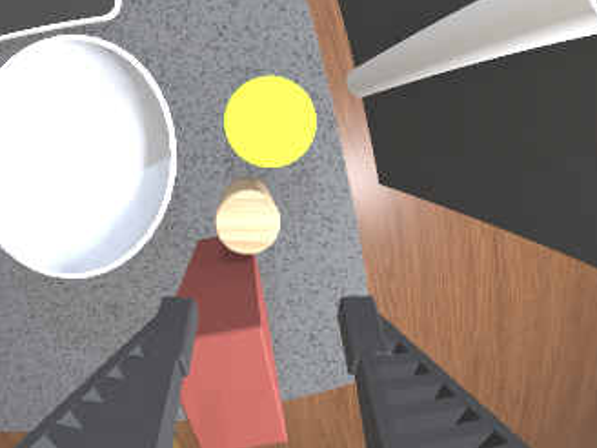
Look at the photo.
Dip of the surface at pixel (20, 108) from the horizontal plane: 53 deg
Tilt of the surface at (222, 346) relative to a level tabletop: 0 deg
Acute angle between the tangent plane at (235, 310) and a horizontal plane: 90 deg
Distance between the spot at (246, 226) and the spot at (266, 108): 3 inches
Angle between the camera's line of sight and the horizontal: 75 deg
